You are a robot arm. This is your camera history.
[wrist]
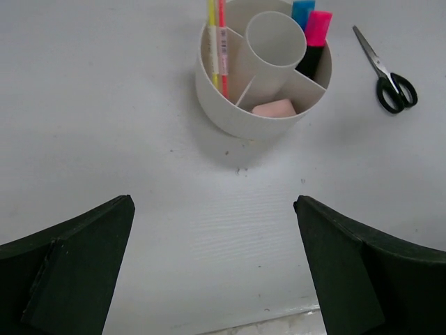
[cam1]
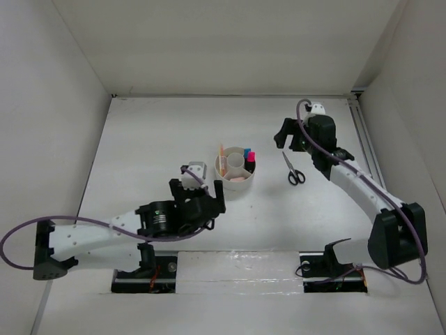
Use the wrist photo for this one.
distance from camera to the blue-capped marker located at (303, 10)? 28.5 cm
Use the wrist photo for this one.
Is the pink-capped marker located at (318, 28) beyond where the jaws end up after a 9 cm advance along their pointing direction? Yes
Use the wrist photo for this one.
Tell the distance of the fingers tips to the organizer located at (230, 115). 15.4 cm
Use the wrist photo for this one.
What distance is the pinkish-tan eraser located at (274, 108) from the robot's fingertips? 18.7 cm
